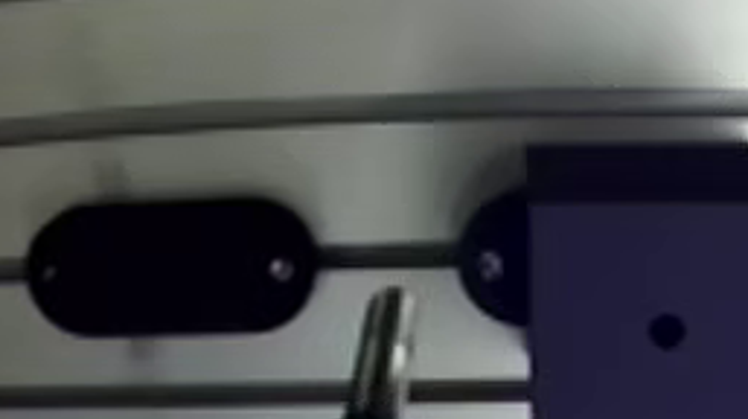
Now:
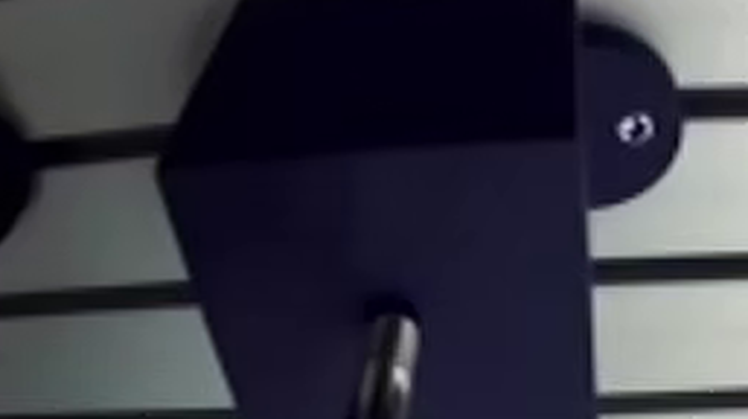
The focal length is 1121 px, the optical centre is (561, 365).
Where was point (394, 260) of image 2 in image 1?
[672, 292]
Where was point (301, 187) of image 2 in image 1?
[622, 232]
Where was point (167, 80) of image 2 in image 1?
[448, 208]
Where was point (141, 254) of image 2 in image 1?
hidden
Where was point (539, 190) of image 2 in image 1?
out of view
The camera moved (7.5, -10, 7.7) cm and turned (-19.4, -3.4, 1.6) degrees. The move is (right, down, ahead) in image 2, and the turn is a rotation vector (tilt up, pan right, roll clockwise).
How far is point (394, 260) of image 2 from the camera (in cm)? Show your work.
Match in image 1: (672, 292)
Lens distortion: small
With the camera's turn undone = (672, 292) rotated by (19.4, 3.4, -1.6) degrees = (745, -121)
Disparity in y = -121 - 260 = -381 px
Pixels from centre = -121 - 365 = -486 px
Depth = (focal length * move down - pixels from centre * move ahead) / disparity = (1121 * (-10) - (-486) * 7.7) / (-381) = (-11210 - (-3742.2)) / (-381) = -7467.8 / (-381) = 19.6 cm
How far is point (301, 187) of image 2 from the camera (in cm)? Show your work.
Match in image 1: (622, 232)
Lens distortion: too large to triangulate
Depth ≈ 18.6 cm
